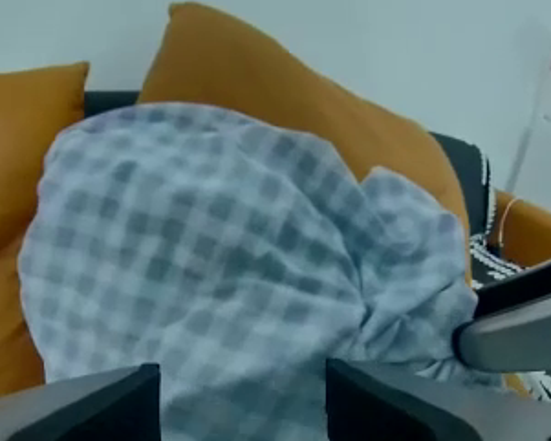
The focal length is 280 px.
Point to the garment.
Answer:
(211, 253)

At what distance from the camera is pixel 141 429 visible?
0.207ft

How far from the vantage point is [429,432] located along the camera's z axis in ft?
0.140

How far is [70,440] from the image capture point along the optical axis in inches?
1.42

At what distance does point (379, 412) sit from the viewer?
5.9 centimetres

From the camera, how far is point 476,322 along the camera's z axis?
0.403 feet

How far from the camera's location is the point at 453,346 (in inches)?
4.99

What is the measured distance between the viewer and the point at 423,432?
0.044 m

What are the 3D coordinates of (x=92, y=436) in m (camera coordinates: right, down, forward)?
(-0.039, 0.048, 0.043)

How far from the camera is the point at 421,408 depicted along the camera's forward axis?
5.0 centimetres
